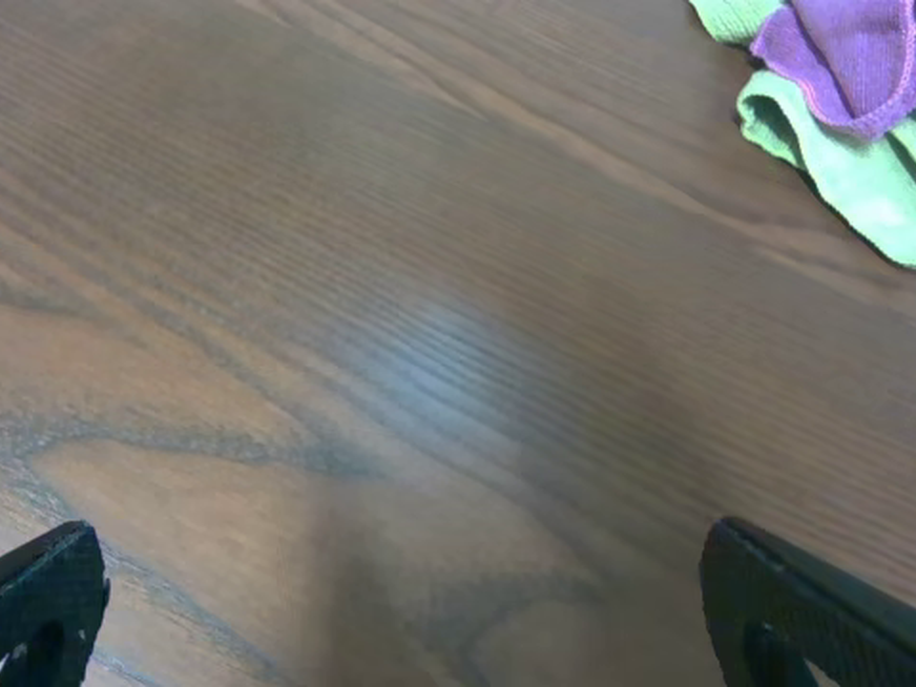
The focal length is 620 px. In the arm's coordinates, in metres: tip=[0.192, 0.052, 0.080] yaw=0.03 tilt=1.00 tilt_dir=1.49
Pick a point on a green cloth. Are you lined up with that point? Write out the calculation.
Green cloth: pixel (915, 184)
Spot straight below the gripper: (332, 638)
Error right in the picture ≈ 0.286 m
Error up in the picture ≈ 0.220 m
Picture right, in the arm's axes = (cos(yaw), sin(yaw)) = (cos(0.03), sin(0.03)) = (1.000, 0.030)
Picture up, in the arm's axes = (-sin(yaw), cos(yaw)) = (-0.030, 1.000)
Move = error right · picture right + error up · picture up = 0.286 · (1.000, 0.030) + 0.220 · (-0.030, 1.000) = (0.279, 0.229) m
Goal = tip + move = (0.192, 0.052) + (0.279, 0.229) = (0.471, 0.281) m
Length of the move = √(0.279² + 0.229²) = 0.361 m
Lined up (within 0.02 m)? 0.361 ≥ 0.02, so no
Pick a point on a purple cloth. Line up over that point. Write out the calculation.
Purple cloth: pixel (867, 54)
Spot straight below the gripper: (332, 638)
Error right in the picture ≈ 0.234 m
Error up in the picture ≈ 0.253 m
Picture right, in the arm's axes = (cos(yaw), sin(yaw)) = (cos(0.03), sin(0.03)) = (1.000, 0.030)
Picture up, in the arm's axes = (-sin(yaw), cos(yaw)) = (-0.030, 1.000)
Move = error right · picture right + error up · picture up = 0.234 · (1.000, 0.030) + 0.253 · (-0.030, 1.000) = (0.226, 0.260) m
Goal = tip + move = (0.192, 0.052) + (0.226, 0.260) = (0.418, 0.312) m
Length of the move = √(0.226² + 0.260²) = 0.344 m
Lined up already (within 0.02 m)? 0.344 ≥ 0.02, so no
